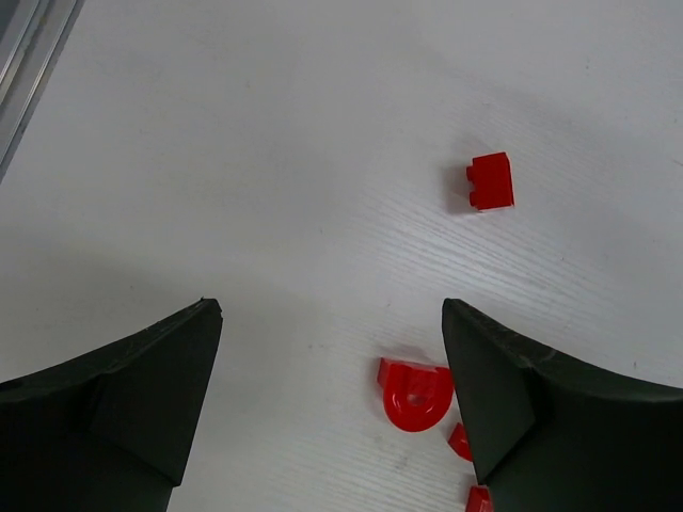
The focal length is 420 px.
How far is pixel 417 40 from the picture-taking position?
10.51 inches

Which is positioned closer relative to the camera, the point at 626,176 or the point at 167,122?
the point at 167,122

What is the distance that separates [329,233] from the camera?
0.26 metres

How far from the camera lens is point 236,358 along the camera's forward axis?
25.1 cm

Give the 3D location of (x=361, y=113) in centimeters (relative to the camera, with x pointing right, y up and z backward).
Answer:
(1.0, 9.3, -26.1)

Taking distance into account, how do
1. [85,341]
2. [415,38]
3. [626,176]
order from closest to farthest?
1. [85,341]
2. [415,38]
3. [626,176]

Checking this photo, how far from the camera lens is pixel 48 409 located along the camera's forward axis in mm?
66

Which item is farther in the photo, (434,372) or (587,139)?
(587,139)

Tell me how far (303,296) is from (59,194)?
0.497ft

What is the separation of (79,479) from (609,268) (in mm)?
317

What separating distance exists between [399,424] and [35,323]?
0.22 m

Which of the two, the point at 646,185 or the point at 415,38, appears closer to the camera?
the point at 415,38

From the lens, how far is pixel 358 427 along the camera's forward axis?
0.26 meters

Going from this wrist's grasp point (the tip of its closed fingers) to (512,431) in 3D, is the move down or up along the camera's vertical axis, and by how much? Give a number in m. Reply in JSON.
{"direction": "down", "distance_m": 0.020}

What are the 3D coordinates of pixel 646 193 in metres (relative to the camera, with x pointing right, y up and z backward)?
(0.213, 0.048, -0.291)

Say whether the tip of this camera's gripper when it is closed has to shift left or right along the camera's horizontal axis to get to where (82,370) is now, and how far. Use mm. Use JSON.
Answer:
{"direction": "left", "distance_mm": 47}

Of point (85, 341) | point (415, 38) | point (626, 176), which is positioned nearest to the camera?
point (85, 341)

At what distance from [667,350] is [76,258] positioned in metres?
0.39

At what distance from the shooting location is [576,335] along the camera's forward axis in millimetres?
283

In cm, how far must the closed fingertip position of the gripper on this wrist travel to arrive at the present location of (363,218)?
12.2

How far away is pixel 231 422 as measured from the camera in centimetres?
25.0

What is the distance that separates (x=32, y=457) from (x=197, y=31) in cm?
25.2

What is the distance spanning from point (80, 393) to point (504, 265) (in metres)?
0.25

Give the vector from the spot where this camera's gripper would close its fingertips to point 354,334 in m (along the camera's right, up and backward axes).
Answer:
(0.012, -0.029, -0.112)

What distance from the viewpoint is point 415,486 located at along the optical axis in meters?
0.27

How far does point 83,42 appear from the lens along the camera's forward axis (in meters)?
0.24

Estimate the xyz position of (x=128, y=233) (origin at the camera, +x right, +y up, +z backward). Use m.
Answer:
(-0.126, 0.017, -0.242)
